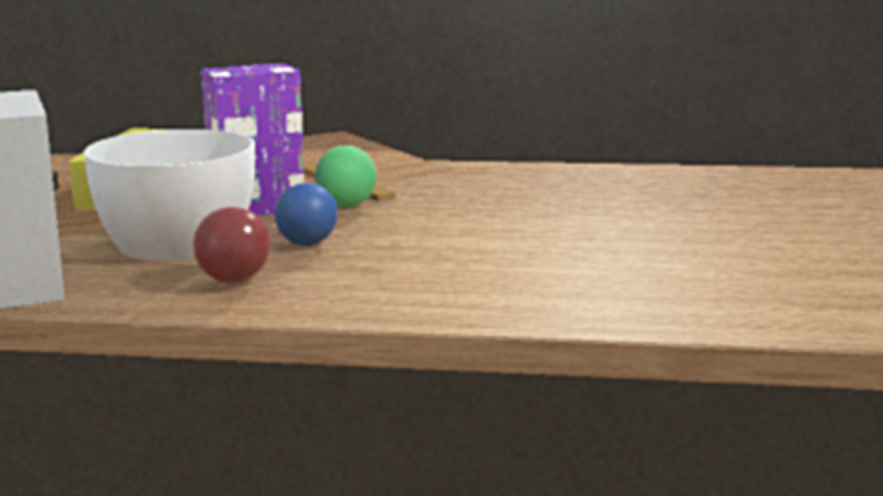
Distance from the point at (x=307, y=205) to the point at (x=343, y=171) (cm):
13
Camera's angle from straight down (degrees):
72
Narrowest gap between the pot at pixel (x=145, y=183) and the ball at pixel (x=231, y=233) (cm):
3
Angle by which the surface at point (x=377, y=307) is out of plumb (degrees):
90
